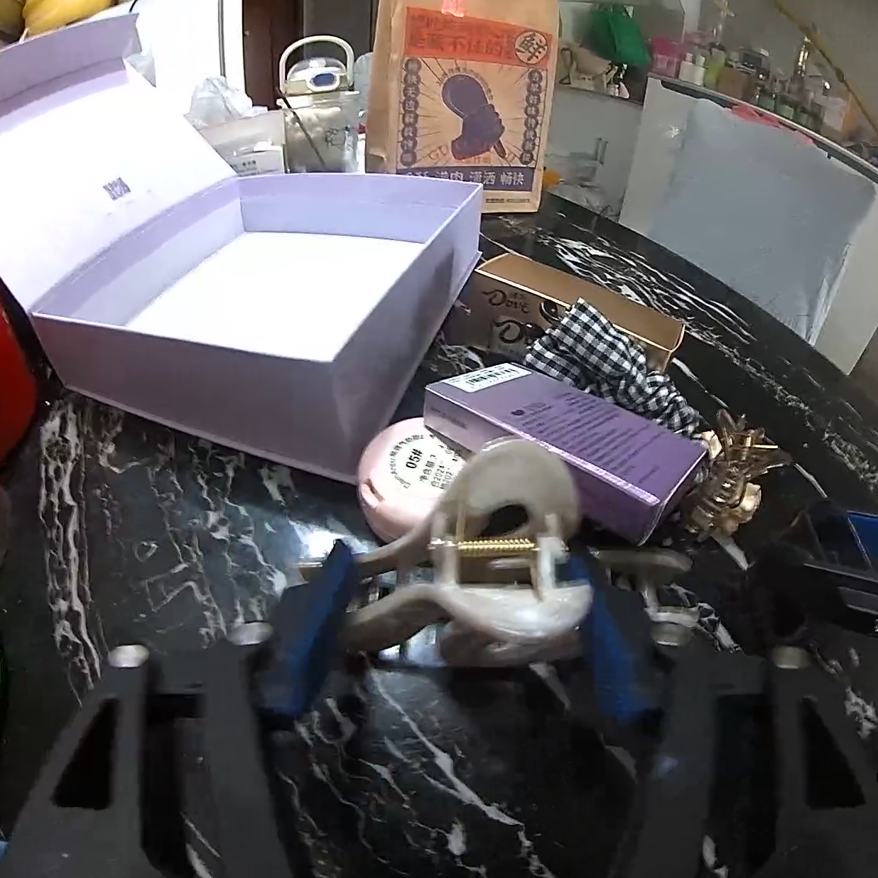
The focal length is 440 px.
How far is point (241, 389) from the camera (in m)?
0.148
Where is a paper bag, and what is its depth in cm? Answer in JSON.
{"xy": [465, 97], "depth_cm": 28.7}
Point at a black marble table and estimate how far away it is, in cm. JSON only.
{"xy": [188, 523], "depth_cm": 15.0}
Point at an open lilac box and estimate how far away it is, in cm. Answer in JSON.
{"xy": [231, 374], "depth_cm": 14.4}
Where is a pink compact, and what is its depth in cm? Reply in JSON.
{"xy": [408, 474], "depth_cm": 14.6}
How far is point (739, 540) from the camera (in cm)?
15.7
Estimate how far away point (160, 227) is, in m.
0.239
